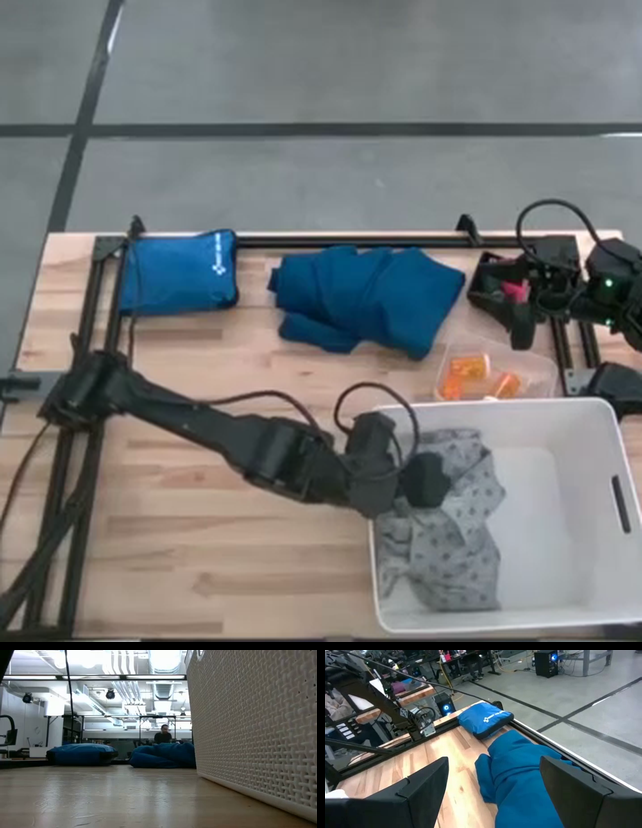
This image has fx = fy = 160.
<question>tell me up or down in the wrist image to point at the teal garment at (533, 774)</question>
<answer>Down</answer>
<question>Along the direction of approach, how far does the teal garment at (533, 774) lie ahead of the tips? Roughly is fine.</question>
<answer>191 mm</answer>
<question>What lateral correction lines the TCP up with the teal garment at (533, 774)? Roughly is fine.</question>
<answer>93 mm to the right</answer>
